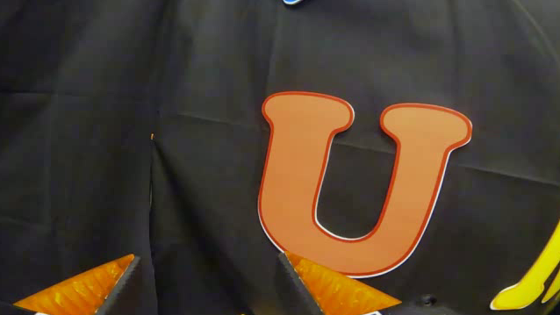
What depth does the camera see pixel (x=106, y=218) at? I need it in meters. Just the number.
0.537
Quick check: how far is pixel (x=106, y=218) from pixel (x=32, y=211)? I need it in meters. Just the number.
0.191
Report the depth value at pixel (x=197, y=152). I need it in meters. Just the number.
0.527
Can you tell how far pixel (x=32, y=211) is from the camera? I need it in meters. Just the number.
0.451
